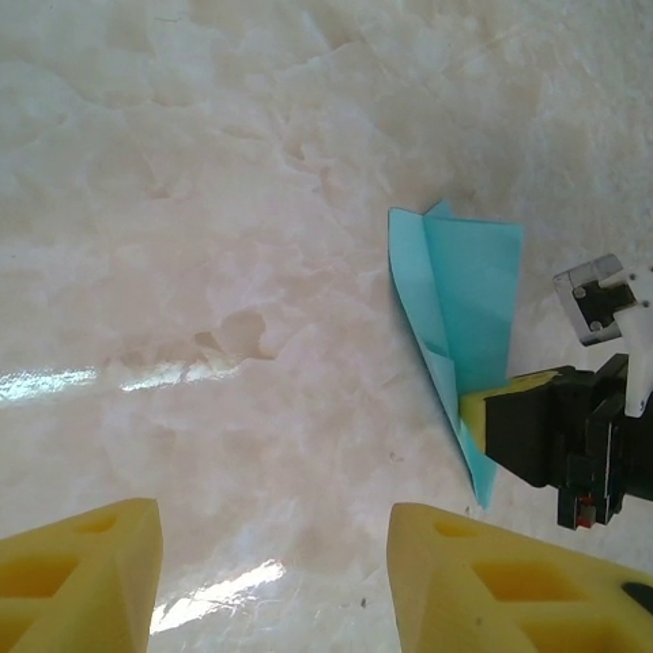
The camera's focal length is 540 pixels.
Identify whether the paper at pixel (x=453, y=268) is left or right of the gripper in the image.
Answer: right
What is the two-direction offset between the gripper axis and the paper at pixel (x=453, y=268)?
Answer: right by 12 cm and down by 4 cm
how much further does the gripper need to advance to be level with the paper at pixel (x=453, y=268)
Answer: approx. 26 cm
